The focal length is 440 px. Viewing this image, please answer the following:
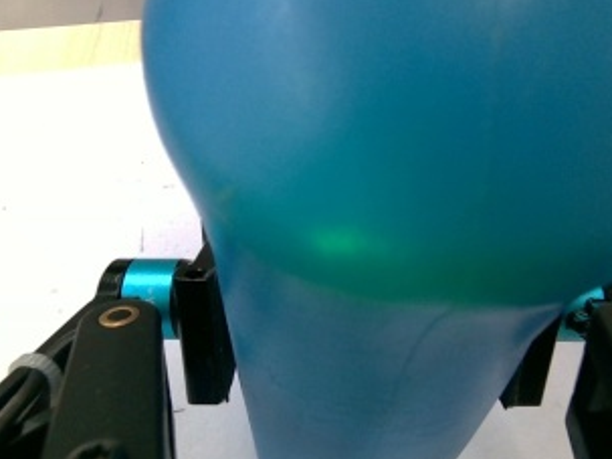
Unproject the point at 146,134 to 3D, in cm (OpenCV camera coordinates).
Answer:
(-10.2, -6.1, 28.2)

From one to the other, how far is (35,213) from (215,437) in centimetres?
15.8

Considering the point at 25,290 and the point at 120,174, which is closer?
the point at 25,290

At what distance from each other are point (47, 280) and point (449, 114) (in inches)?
8.57

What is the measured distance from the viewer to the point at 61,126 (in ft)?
0.939

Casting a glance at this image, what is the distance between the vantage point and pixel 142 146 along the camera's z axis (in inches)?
10.79

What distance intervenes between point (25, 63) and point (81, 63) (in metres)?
0.044

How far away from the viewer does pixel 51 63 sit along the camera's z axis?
1.111 ft

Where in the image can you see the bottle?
(409, 191)

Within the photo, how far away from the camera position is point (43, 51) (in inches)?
13.89

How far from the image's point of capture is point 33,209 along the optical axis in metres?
0.238

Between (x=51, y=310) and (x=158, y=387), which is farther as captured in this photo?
(x=51, y=310)

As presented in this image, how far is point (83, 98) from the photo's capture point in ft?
1.007

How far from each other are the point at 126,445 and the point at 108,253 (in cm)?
19.0

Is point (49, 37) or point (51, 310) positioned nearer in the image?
point (51, 310)

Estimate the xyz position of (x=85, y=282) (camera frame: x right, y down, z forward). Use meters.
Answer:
(-0.104, 0.025, 0.208)

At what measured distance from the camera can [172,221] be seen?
23.4 cm

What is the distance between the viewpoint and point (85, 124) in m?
0.288
